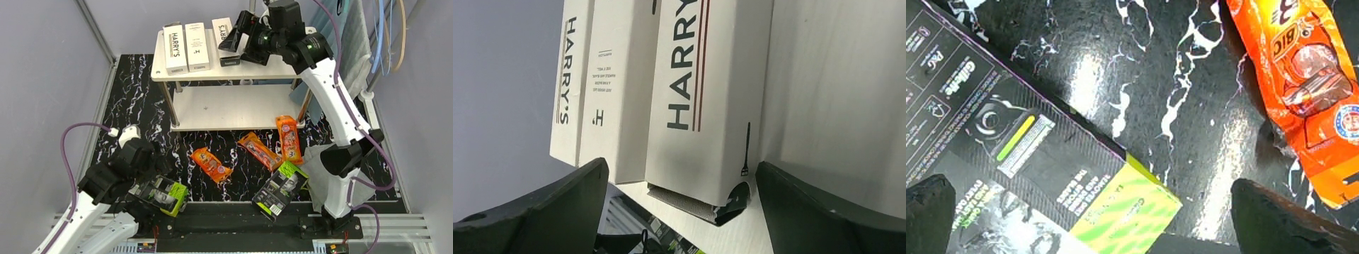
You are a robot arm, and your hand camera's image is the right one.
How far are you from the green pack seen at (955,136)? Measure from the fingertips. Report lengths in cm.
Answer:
The green pack seen at (955,136) is 10.4cm away.
